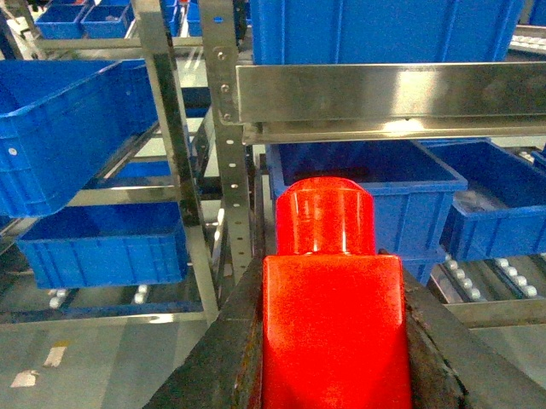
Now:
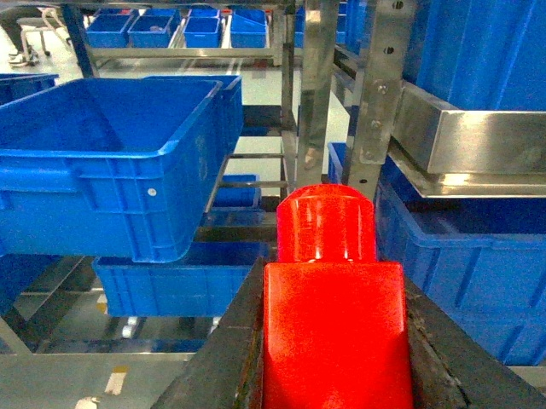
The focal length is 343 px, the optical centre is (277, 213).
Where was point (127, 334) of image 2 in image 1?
[54, 304]
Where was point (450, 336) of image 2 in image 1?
on the gripper
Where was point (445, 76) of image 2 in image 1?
[255, 40]
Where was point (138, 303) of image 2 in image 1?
[65, 275]
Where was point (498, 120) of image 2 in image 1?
[285, 74]
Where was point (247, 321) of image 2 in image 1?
on the gripper
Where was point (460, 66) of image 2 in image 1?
[255, 29]
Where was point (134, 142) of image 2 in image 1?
hidden
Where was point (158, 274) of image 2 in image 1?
[79, 246]
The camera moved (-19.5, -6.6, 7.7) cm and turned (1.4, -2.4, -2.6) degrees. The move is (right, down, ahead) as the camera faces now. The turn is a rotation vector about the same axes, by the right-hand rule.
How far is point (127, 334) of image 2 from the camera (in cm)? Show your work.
Same point in image 1: (54, 304)
Lens distortion: small
Without the rotation = (54, 304) rotated by (-1.4, 2.4, 2.6) degrees = (69, 301)
Disparity in x = 69 - 127 = -58 px
Pixels from centre = 69 - 277 = -208 px
Depth = (focal length · move right - pixels from centre · move ahead) / disparity = (343 · (-19.5) - (-208) · 7.7) / (-58) = (-6688.5 - (-1601.6)) / (-58) = -5086.9 / (-58) = 87.7 cm
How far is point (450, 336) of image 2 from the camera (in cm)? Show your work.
Same point in image 1: it moves with the camera, so can't triangulate
Depth by eye ≈ 7.0 cm
